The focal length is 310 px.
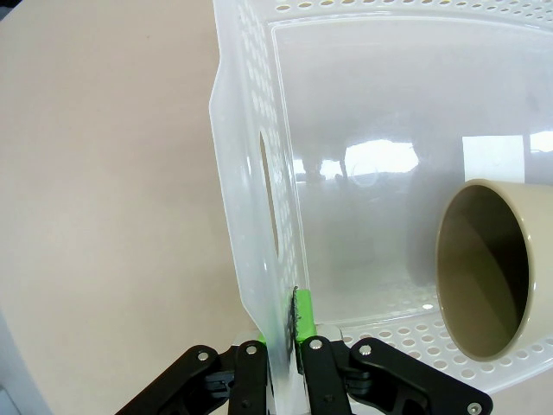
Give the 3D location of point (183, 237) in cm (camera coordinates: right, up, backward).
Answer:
(-6.5, -1.8, -21.4)

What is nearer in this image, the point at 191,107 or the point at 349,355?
the point at 349,355

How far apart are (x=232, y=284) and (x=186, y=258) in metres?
0.04

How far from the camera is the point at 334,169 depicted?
18.8cm

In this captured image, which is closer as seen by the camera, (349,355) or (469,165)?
(349,355)

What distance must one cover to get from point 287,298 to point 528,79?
21.7 cm

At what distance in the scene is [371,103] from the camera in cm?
17.8

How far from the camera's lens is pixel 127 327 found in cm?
24.3

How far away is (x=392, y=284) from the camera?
0.20 m

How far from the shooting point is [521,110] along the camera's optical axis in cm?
15.9

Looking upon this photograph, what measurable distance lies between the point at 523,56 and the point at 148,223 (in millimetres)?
302

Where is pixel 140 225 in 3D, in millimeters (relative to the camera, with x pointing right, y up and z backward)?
(-102, -10, -220)

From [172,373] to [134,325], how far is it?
18.8cm

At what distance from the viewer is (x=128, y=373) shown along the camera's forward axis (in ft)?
0.84

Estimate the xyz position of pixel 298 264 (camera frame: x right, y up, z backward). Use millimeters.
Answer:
(14, -33, -195)

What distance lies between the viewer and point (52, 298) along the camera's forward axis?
26.1 centimetres

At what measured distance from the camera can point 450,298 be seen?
162 millimetres

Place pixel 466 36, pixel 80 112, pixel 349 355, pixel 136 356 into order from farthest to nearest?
pixel 136 356
pixel 80 112
pixel 466 36
pixel 349 355

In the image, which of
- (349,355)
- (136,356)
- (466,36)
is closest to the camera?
(349,355)

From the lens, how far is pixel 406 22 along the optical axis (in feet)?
0.54

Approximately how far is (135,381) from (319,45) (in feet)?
1.08

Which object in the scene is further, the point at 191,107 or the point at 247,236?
the point at 191,107

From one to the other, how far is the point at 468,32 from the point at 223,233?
0.720ft
